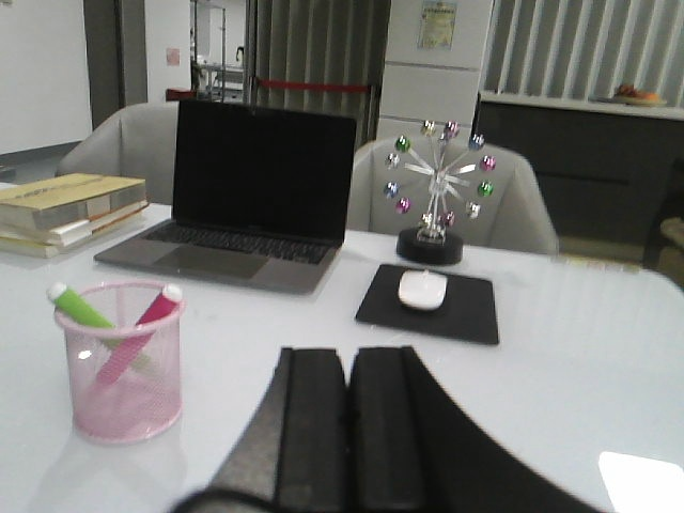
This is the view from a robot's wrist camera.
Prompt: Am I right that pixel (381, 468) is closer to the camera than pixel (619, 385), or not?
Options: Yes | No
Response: Yes

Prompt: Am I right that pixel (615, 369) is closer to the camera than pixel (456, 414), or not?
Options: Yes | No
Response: No

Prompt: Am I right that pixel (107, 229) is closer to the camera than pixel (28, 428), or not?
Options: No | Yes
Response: No

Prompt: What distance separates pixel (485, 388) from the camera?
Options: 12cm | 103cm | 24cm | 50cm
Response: 50cm

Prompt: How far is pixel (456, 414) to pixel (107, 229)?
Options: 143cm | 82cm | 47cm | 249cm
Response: 82cm

